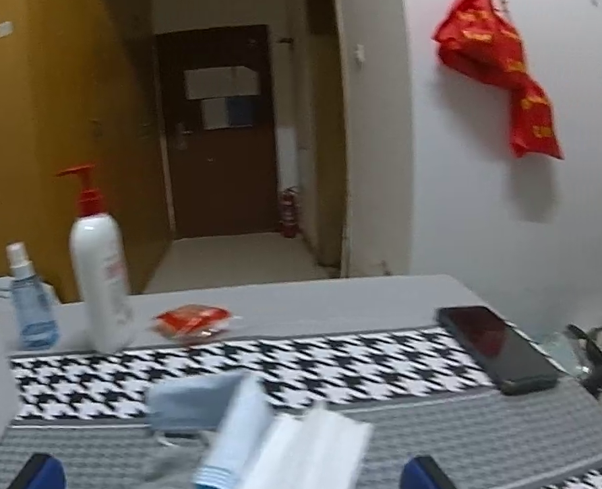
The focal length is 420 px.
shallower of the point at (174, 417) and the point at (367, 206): The point at (174, 417).
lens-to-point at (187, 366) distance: 1.2 ft.
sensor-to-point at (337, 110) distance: 8.9 ft.
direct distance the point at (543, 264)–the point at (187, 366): 5.2 ft.
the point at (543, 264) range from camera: 4.9 ft.
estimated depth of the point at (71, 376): 1.1 ft.
